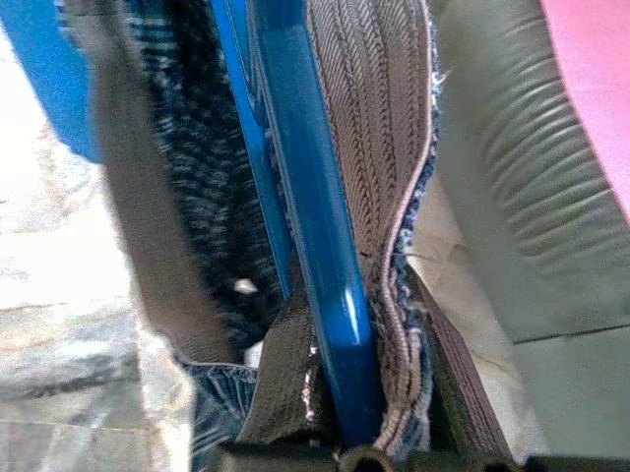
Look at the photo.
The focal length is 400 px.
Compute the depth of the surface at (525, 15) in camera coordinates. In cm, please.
Its depth is about 52.8 cm.
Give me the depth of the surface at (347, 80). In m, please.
0.088 m, roughly.
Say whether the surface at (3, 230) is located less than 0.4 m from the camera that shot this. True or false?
false
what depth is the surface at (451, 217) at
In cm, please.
The camera is 88.9 cm from the surface at (451, 217).
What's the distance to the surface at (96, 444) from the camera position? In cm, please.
64.5 cm.
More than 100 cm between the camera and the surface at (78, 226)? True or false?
false
